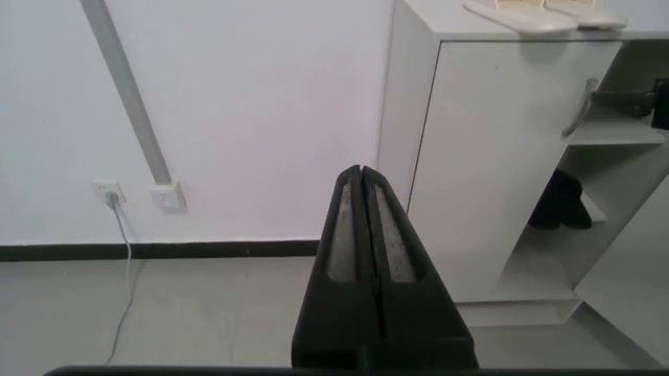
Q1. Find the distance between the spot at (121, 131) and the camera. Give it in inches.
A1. That's 28.1 in.

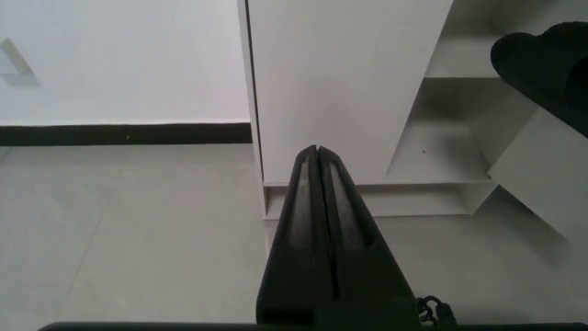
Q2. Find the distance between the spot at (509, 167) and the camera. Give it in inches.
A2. That's 19.9 in.

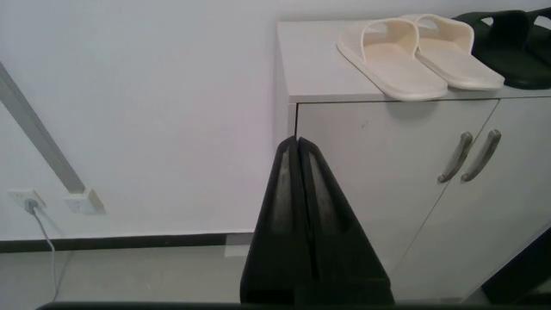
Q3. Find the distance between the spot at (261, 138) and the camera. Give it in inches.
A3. That's 25.0 in.

